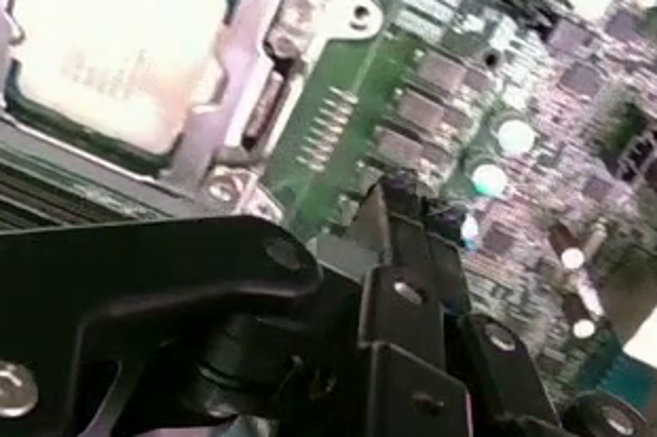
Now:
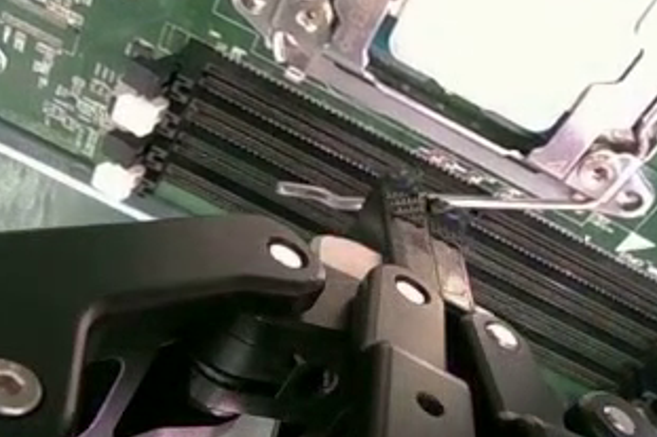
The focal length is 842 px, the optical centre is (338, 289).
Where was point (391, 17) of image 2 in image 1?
[17, 62]
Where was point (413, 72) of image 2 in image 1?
[46, 111]
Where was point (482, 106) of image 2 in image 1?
[112, 136]
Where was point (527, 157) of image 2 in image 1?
[159, 180]
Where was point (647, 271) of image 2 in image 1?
hidden
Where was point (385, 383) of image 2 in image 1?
on the gripper
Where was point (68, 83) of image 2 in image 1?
out of view
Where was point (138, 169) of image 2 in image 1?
out of view
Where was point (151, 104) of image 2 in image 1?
out of view
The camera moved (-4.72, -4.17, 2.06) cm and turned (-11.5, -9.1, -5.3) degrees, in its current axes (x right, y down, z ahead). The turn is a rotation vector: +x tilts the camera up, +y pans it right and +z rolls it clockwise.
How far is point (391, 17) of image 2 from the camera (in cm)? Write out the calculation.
Same point in image 1: (17, 62)
Lens distortion: small
Corrected for the turn = (17, 62) rotated by (11.5, 9.1, 5.3) degrees = (174, -141)
Shift in x = 174 − 391 = -217 px
Pixels from centre = 174 − 338 = -164 px
Depth = (focal length × move right − pixels from centre × move ahead) ÷ shift = (842 × (-4.72) − (-164) × 2.06) ÷ (-217) = (-3974.24 − (-337.84)) ÷ (-217) = -3636.4 ÷ (-217) = 16.8 cm
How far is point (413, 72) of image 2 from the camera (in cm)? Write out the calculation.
Same point in image 1: (46, 111)
Lens distortion: small
Corrected for the turn = (46, 111) rotated by (11.5, 9.1, 5.3) degrees = (201, -86)
Shift in x = 201 − 413 = -212 px
Pixels from centre = 201 − 338 = -137 px
Depth = (focal length × move right − pixels from centre × move ahead) ÷ shift = (842 × (-4.72) − (-137) × 2.06) ÷ (-212) = (-3974.24 − (-282.22)) ÷ (-212) = -3692.02 ÷ (-212) = 17.4 cm
